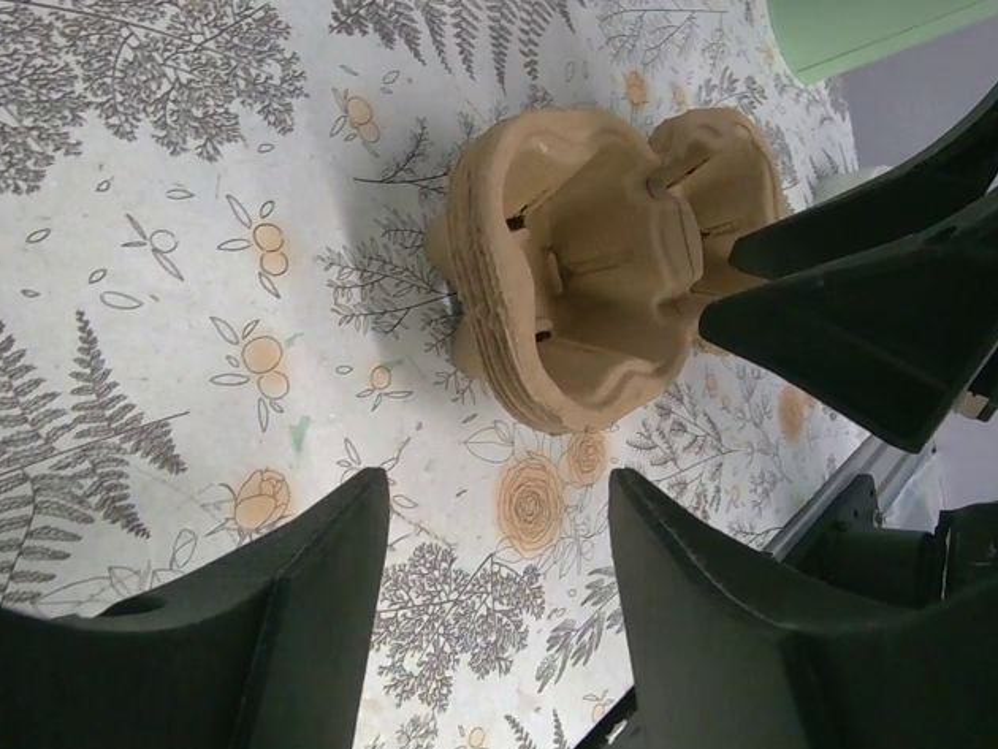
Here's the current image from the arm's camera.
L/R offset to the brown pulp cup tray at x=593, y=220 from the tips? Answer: 3.5 centimeters to the right
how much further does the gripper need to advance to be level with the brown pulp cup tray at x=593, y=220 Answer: around 14.3 centimeters
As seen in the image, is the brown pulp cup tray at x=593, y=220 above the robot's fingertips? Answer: yes
